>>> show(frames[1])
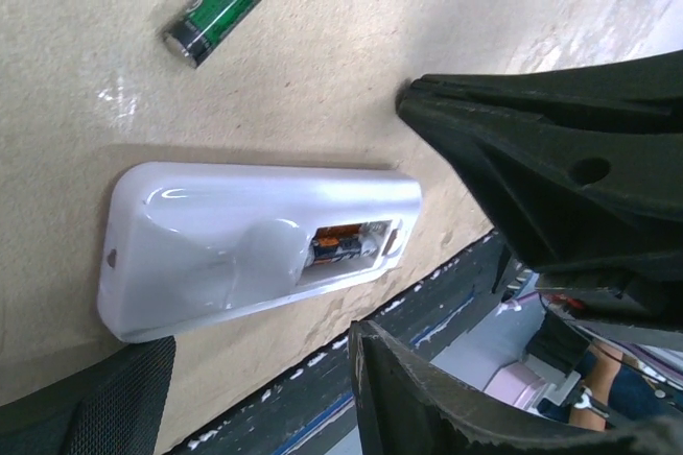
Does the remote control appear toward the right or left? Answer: left
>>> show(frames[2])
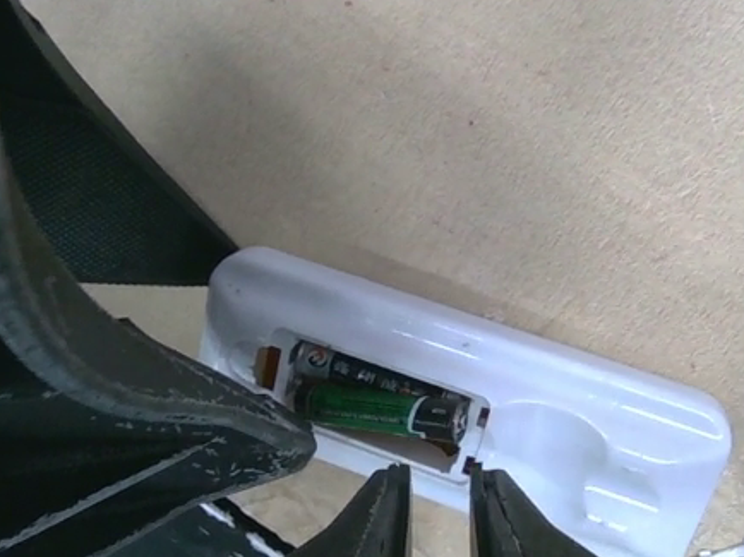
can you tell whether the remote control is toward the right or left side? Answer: right
